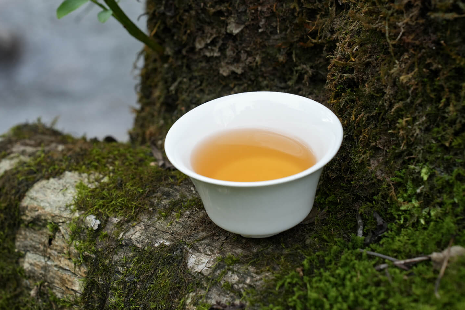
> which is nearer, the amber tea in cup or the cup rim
The cup rim.
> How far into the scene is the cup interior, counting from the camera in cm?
26.6 cm.
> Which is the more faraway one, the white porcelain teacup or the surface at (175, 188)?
The surface at (175, 188).
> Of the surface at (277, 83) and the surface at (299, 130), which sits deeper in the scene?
The surface at (277, 83).
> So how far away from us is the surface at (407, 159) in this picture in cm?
24.1 cm.
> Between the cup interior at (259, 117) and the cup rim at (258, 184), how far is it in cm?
5.6 cm.
